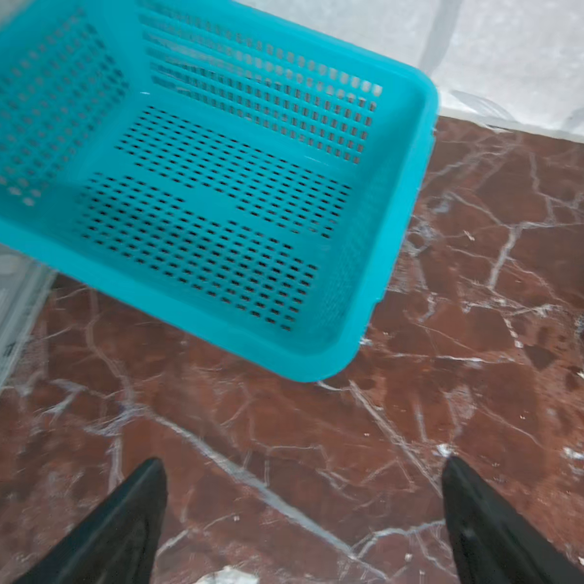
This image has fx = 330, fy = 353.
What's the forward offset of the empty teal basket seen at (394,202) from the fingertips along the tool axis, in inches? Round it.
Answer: Close to 7 inches.
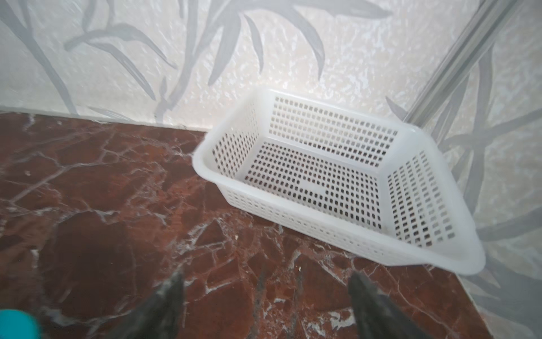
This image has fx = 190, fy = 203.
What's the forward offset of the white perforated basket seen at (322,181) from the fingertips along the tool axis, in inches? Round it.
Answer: Close to 11 inches.
